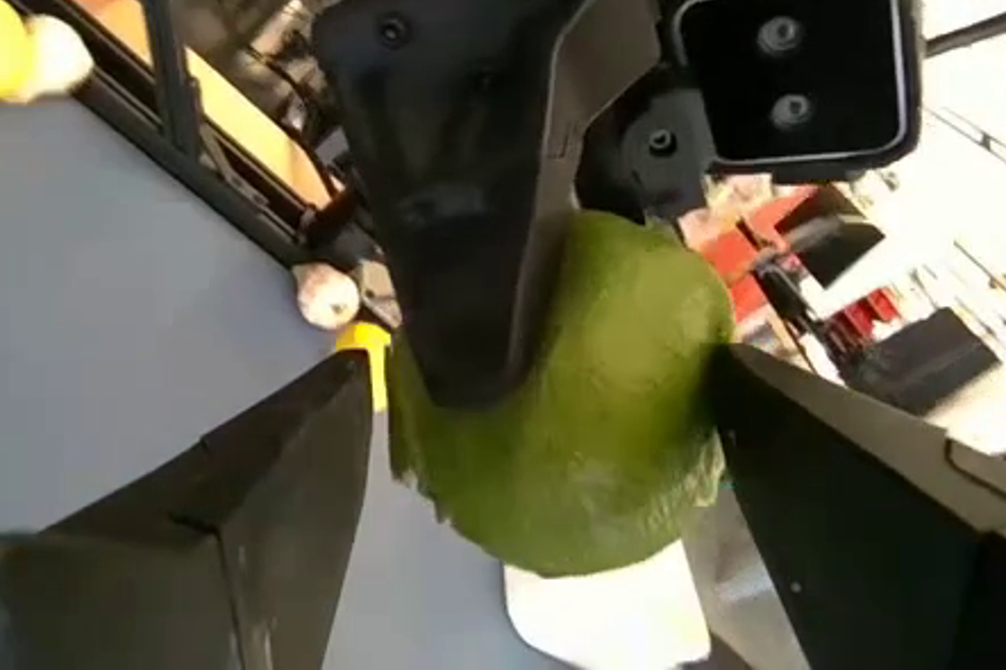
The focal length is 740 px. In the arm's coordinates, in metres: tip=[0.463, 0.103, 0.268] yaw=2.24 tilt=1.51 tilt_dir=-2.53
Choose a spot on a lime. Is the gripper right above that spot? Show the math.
Lime: pixel (582, 398)
Spot straight below the gripper: (532, 390)
Gap right in the image ≈ -0.005 m (measured in the arm's xy plane; from this camera angle, the point appears right of the landing spot)
Gap up in the image ≈ -0.015 m
Image right, in the arm's axes = (cos(yaw), sin(yaw)) = (cos(2.24), sin(2.24)) = (-0.620, 0.784)
Image up, in the arm's axes = (-sin(yaw), cos(yaw)) = (-0.784, -0.620)
Move = gap right × image right + gap up × image up = -0.005 × (-0.620, 0.784) + (-0.015) × (-0.784, -0.620) = (0.015, 0.005) m
Target = tip + move = (0.463, 0.103) + (0.015, 0.005) = (0.478, 0.108) m
Length of the move = √(0.015² + 0.005²) = 0.016 m
Lined up (within 0.02 m)? 0.016 < 0.02, so yes
